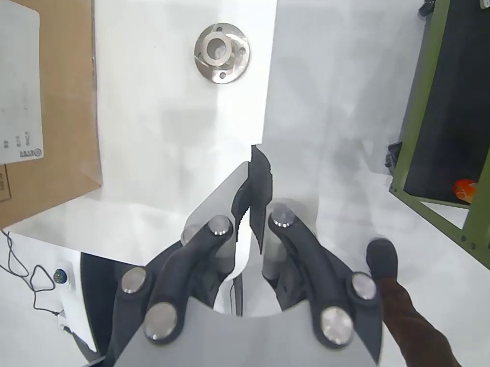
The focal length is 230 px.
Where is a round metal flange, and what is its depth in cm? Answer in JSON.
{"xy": [222, 53], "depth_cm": 21.4}
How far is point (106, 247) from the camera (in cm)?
31.2
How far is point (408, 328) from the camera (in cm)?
58.9
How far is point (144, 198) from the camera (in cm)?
28.5
